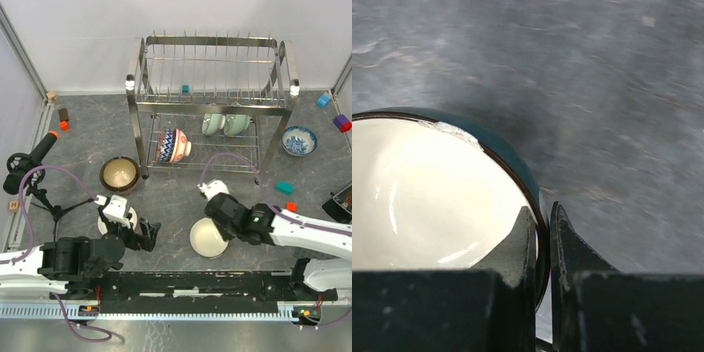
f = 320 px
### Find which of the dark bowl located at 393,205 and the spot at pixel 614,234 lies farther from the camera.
the spot at pixel 614,234

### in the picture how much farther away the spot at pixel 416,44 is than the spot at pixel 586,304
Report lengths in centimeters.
approx. 15.0 cm

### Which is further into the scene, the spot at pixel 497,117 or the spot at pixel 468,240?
the spot at pixel 497,117

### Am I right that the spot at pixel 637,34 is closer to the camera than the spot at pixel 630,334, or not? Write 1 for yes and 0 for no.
0

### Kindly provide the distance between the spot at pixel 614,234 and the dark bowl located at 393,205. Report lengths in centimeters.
approx. 14.3 cm

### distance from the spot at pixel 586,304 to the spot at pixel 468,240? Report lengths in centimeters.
approx. 12.9 cm

